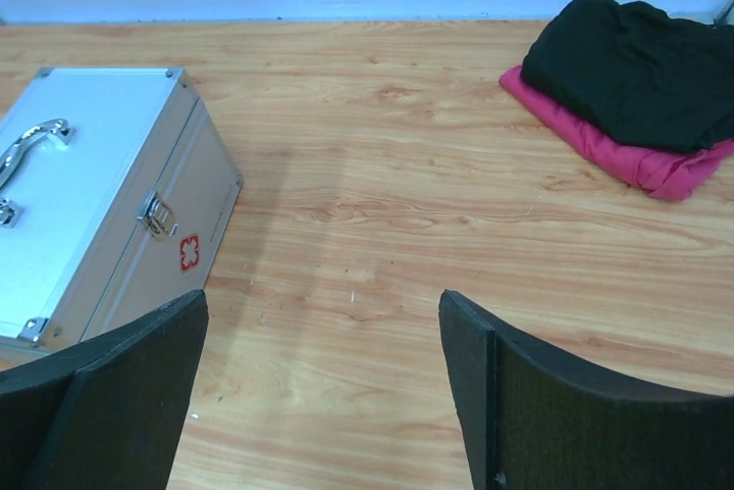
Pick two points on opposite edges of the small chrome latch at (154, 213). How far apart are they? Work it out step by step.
Actual size: about 3.8 cm
Edges: (144, 201), (172, 235)
Apparent size = sqrt((172 - 144)^2 + (235 - 201)^2) = 44 px
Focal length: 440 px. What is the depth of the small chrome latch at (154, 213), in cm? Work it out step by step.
Distance = focal length * actual size / apparent size = 440 * 3.8 / 44 = 38.0 cm
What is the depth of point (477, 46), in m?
0.578
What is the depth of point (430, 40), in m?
0.598
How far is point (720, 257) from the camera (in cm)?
39.0
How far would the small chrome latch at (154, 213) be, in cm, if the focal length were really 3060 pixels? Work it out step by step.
Distance = focal length * actual size / apparent size = 3060 * 3.8 / 44 = 264.3 cm
